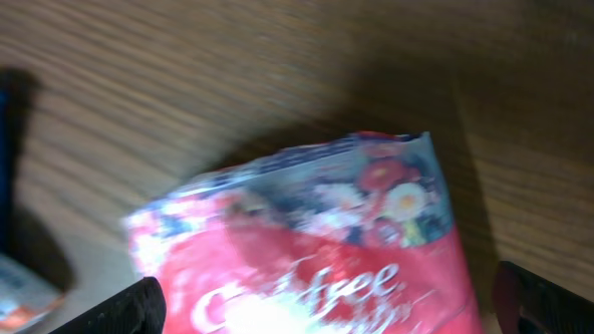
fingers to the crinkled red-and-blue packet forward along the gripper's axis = 2.5 cm
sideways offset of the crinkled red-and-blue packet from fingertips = Left: 0.7 cm
